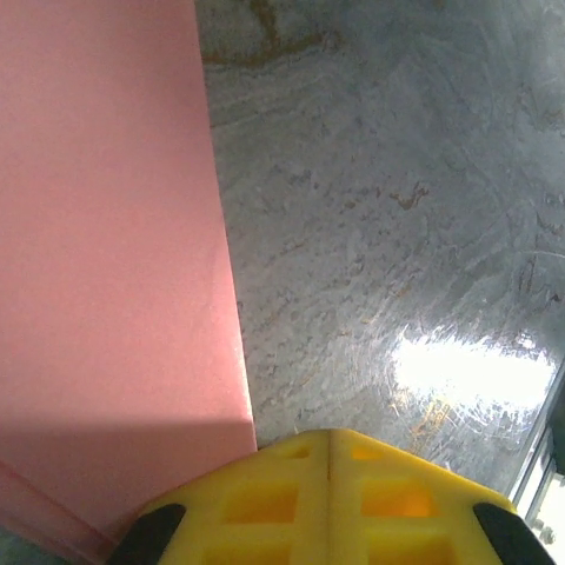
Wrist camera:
Seen from the gripper's frame, the fingertips reach the pink paper at <92, 383> by moving 3 centimeters to the left, 3 centimeters up and 2 centimeters back.
